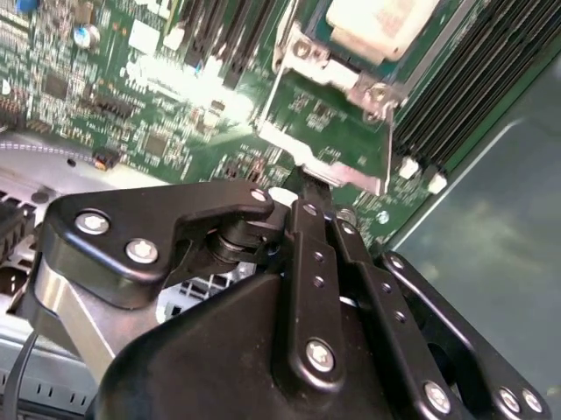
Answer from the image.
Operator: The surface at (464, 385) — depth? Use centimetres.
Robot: About 9 cm
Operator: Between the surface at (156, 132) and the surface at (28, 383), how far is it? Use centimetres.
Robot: About 16 cm
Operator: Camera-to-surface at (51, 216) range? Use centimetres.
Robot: About 7 cm
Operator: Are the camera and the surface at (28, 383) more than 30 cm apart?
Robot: No
